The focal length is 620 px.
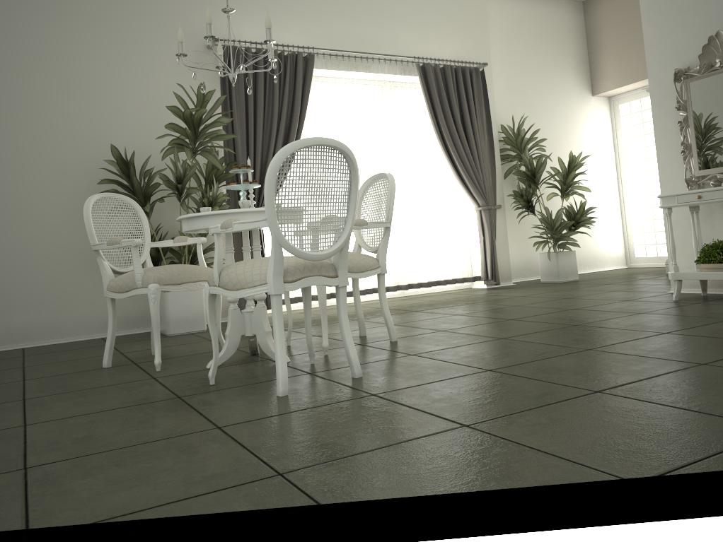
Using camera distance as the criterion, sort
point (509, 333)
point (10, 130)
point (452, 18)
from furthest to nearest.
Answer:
1. point (452, 18)
2. point (10, 130)
3. point (509, 333)

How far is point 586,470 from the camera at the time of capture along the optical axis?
1550 millimetres

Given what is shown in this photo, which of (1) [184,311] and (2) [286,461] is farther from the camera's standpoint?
(1) [184,311]

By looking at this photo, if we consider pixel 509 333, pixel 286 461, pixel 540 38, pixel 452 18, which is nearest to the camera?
pixel 286 461

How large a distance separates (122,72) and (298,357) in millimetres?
3479

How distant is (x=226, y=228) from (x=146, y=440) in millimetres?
953

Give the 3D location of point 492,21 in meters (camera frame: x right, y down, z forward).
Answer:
(1.73, -3.27, 7.94)

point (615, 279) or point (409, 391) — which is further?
point (615, 279)

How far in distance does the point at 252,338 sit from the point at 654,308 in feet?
9.10

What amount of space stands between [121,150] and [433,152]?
10.9 feet

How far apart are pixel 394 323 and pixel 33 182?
321cm

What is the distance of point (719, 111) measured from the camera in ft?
15.4

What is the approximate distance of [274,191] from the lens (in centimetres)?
253

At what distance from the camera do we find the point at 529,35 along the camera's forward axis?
8.24 metres

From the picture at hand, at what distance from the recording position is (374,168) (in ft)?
21.7

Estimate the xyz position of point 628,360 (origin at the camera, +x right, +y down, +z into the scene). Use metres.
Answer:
(1.15, 0.38, 2.75)

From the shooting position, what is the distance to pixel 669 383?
2.30 meters

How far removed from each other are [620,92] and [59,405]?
8.37 meters

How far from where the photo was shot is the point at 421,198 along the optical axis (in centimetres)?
689

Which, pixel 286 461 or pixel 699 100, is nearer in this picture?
pixel 286 461

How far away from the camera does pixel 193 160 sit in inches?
215

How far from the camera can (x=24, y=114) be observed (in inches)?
202

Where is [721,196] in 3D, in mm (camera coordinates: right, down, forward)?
(2497, -516, 4306)
